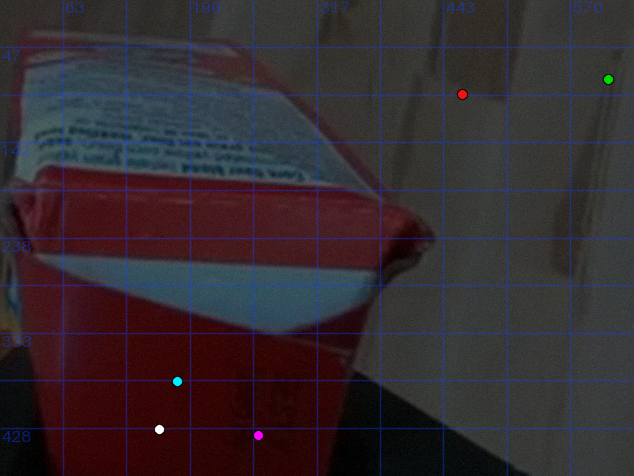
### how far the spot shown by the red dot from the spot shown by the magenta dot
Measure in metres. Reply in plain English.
Approximately 0.366 metres.

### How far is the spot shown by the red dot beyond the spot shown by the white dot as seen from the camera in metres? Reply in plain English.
It's 0.354 metres farther away.

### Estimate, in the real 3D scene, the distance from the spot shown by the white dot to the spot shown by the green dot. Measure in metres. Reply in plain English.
0.420 metres

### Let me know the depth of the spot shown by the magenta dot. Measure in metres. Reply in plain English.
About 0.083 metres.

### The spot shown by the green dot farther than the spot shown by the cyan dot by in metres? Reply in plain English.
Roughly 0.388 metres.

